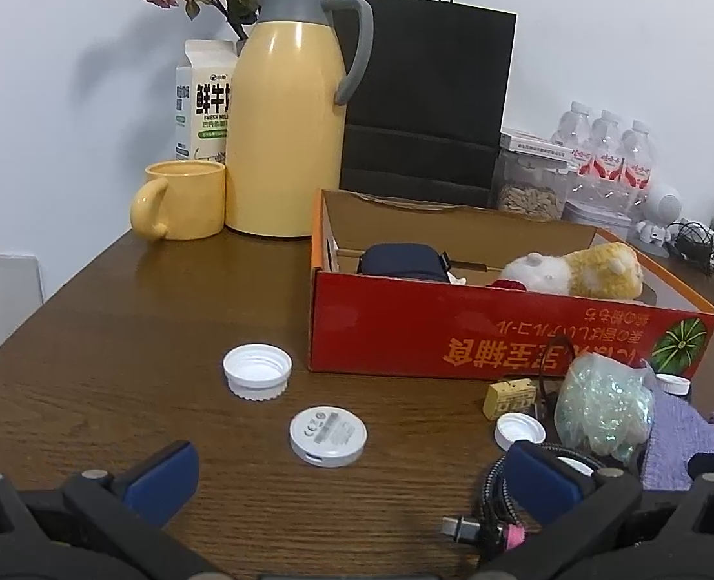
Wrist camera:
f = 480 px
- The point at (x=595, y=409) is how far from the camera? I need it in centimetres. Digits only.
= 23.7
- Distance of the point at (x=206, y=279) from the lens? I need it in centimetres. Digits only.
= 43.0
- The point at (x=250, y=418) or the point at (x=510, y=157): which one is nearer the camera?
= point at (x=250, y=418)
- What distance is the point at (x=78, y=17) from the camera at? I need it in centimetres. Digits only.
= 64.7
